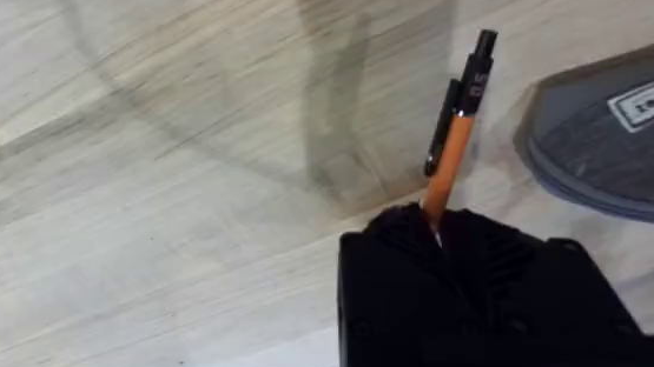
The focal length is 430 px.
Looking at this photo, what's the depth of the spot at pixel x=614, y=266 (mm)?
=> The depth is 325 millimetres.
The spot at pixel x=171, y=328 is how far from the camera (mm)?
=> Close to 341 millimetres.
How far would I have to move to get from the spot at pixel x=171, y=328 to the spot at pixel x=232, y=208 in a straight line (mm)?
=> Close to 127 millimetres.
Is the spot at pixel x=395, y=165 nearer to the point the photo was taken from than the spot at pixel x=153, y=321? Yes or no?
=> Yes.
